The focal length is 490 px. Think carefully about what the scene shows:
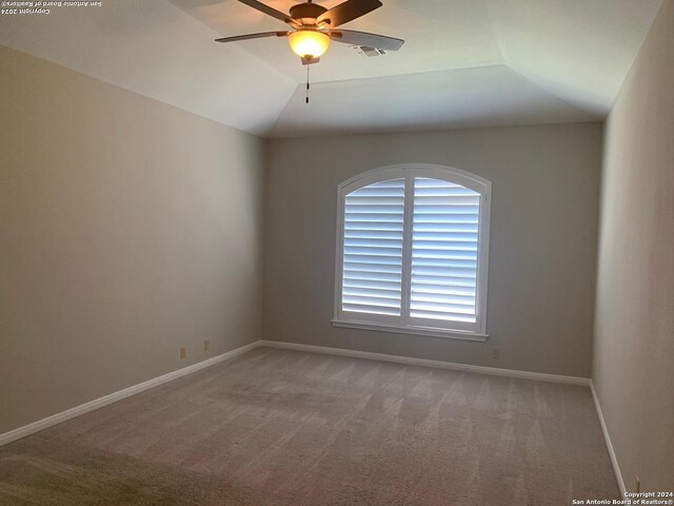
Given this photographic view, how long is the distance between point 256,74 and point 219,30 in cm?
92

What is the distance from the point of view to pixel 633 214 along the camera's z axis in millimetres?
2932

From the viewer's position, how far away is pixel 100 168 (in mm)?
3943

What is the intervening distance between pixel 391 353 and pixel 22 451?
369 cm

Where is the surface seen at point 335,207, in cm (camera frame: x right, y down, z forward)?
(-2, -56, 592)

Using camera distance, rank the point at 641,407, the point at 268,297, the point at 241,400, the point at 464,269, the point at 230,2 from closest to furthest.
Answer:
1. the point at 641,407
2. the point at 230,2
3. the point at 241,400
4. the point at 464,269
5. the point at 268,297

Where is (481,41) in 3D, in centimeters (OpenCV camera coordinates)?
(110, -161, 370)

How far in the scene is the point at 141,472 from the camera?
2963 mm

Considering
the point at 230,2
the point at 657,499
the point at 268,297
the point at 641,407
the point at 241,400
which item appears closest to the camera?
the point at 657,499

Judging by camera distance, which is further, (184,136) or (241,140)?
(241,140)

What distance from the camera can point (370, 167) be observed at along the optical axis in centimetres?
575

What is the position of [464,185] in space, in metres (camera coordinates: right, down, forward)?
(1.40, -0.74, 5.30)

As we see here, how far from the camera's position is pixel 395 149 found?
5.63 meters

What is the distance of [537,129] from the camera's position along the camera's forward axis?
5.04 meters

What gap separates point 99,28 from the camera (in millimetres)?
3357

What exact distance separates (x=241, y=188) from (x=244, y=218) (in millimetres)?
371

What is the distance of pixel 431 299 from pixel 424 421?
1774mm

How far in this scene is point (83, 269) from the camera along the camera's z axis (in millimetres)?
3812

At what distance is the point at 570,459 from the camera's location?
10.8 feet

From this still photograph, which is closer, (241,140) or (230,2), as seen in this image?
(230,2)

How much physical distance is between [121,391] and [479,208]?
3936 mm

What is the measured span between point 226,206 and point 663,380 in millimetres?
4517
